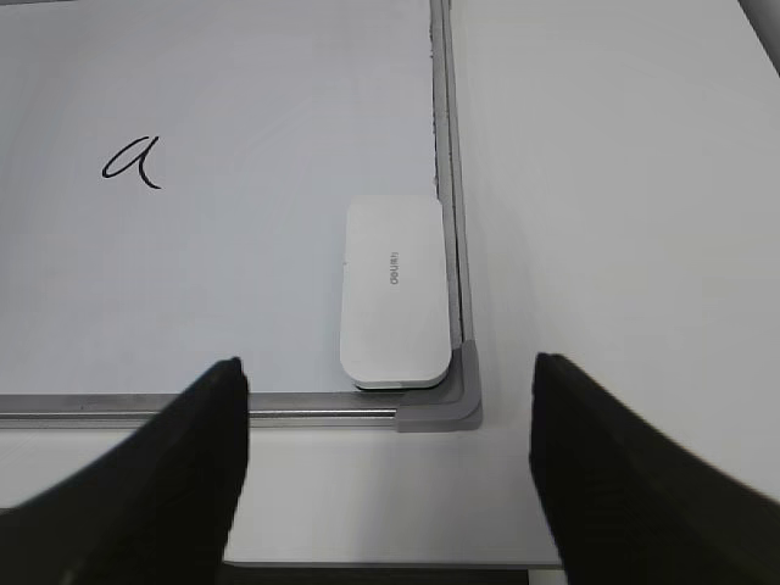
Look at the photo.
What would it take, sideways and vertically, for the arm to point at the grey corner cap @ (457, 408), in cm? 4.1 cm right and 12.9 cm down.
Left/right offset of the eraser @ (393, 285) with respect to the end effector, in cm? 0.7 cm right.
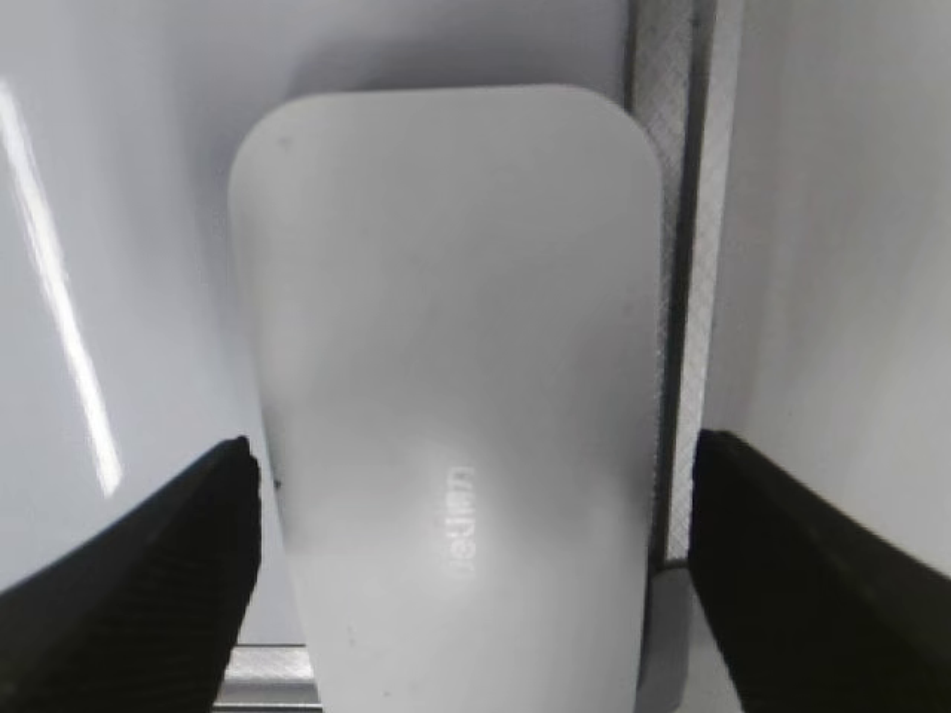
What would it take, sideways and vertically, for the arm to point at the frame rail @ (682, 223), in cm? 3.8 cm right and 3.6 cm up.
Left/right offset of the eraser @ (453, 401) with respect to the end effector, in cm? 0.3 cm left.
